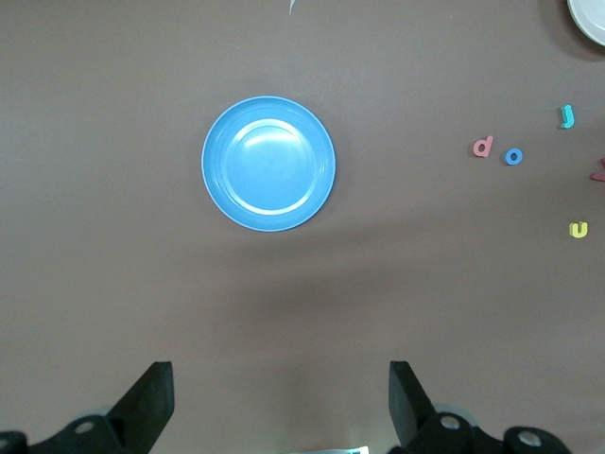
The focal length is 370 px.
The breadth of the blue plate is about 0.198 m.
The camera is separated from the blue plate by 0.556 m.
